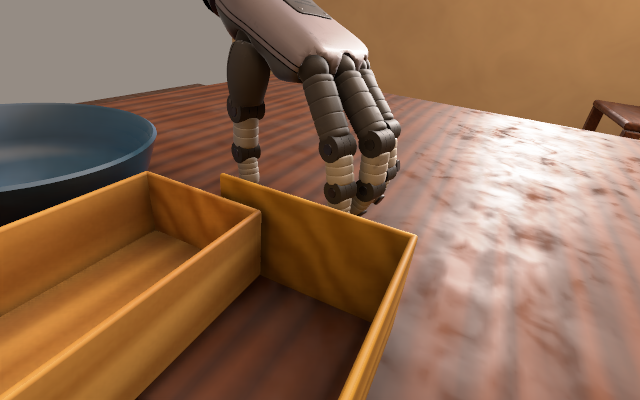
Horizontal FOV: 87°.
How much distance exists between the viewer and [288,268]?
17.5 centimetres

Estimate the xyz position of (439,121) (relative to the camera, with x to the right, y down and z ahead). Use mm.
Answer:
(189, -124, 539)

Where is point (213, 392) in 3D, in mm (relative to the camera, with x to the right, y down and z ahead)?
(-40, 73, 129)

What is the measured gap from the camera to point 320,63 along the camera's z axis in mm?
185

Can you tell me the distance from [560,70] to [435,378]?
2.999 meters

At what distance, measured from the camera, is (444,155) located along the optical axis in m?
0.397

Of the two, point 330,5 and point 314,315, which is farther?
point 330,5

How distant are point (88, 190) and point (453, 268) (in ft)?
0.686

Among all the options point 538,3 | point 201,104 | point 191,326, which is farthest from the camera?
point 538,3

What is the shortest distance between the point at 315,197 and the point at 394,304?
0.161 meters

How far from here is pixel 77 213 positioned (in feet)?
0.514

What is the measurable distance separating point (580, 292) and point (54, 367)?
0.251 metres

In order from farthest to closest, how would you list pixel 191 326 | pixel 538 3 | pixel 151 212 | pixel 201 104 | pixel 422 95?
1. pixel 422 95
2. pixel 538 3
3. pixel 201 104
4. pixel 151 212
5. pixel 191 326

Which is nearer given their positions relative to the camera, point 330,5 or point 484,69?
point 484,69

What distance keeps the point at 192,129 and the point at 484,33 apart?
2.797 metres

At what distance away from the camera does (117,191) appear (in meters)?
0.172

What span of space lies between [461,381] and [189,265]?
121 mm

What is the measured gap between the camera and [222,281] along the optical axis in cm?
14.9

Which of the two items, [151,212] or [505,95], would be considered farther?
[505,95]

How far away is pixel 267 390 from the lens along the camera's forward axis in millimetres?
132

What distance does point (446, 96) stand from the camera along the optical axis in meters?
2.816

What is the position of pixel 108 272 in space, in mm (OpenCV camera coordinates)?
(-104, 36, 168)

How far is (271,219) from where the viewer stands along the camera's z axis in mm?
167
